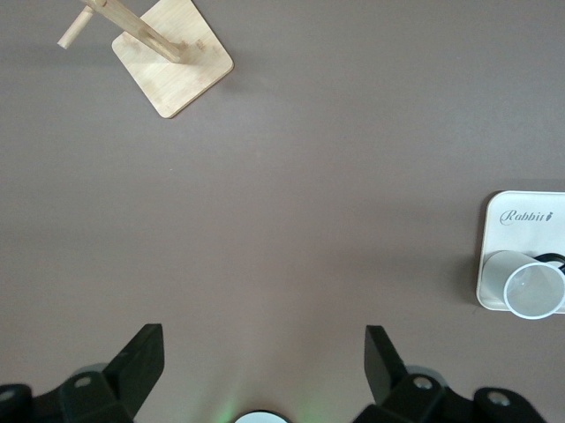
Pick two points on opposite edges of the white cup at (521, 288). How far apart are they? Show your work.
Actual size: about 9.3 cm
Endpoints: (512, 312), (534, 259)
Size in pixels = sqrt((534 - 512)^2 + (312 - 259)^2) = 57 px
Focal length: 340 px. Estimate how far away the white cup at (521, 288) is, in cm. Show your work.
Depth = focal length * actual size / size in pixels = 340 * 9.3 / 57 = 55.5 cm
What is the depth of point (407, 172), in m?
0.605
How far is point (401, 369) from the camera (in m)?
0.116
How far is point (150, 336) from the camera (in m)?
0.139
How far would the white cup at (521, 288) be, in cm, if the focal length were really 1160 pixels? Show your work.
Depth = focal length * actual size / size in pixels = 1160 * 9.3 / 57 = 189.3 cm
